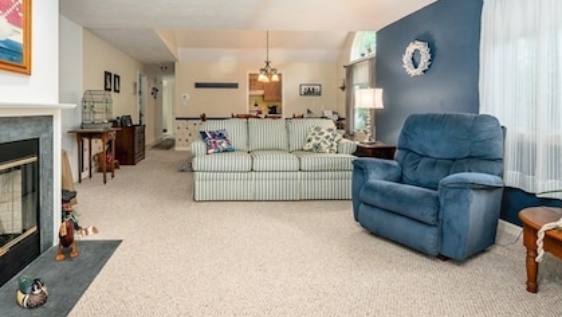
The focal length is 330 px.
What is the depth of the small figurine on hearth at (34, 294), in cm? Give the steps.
Opposite edges: (16, 293), (48, 293)
Physical span ≈ 17.6 cm
Span in pixels = 48 - 16 = 32 px
Distance = focal length × physical span / span in pixels = 330 × 17.6 / 32 = 181.5 cm
